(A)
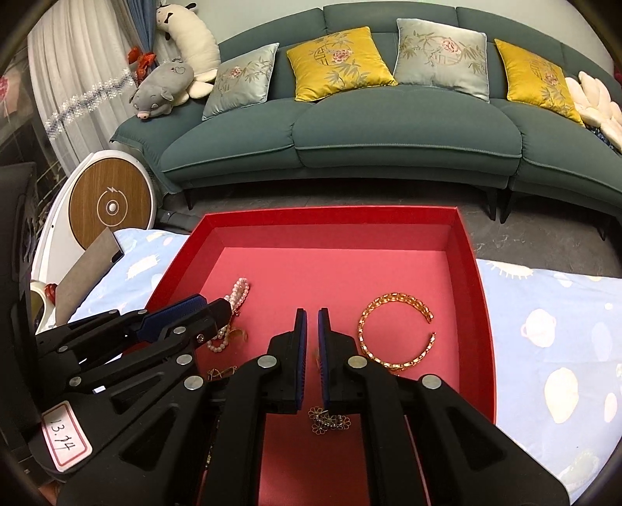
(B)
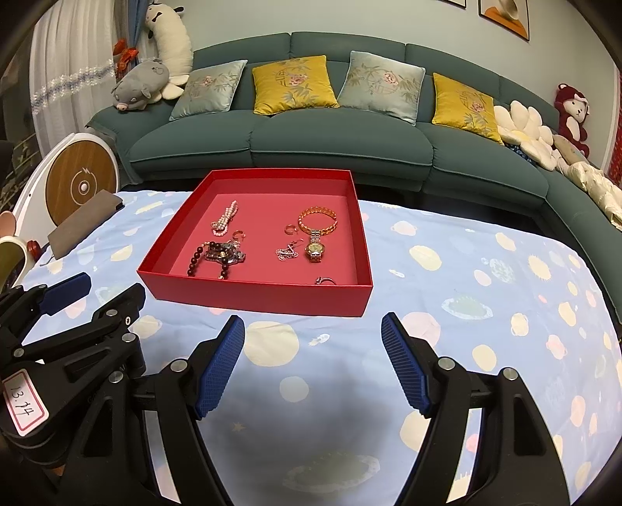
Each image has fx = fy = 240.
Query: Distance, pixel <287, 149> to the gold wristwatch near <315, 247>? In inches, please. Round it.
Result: 26 inches
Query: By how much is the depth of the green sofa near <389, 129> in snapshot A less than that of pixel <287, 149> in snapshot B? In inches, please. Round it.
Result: 10 inches
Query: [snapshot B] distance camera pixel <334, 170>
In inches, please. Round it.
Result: 15 inches
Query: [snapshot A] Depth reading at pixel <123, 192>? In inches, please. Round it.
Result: 32 inches
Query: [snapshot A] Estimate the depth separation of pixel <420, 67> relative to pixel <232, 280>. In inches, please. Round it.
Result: 18 inches
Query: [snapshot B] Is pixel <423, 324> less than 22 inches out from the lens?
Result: yep
